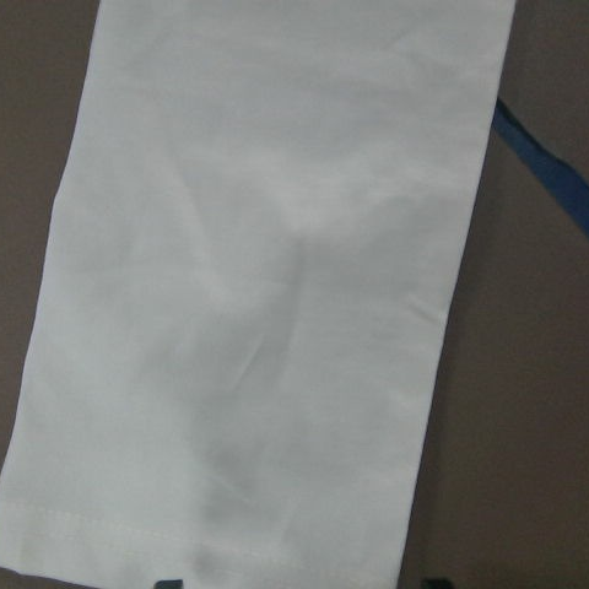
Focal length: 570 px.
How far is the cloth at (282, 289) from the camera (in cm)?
17.5
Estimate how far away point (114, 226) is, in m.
0.18
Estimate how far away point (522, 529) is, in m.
0.15
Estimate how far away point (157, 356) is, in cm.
17.2
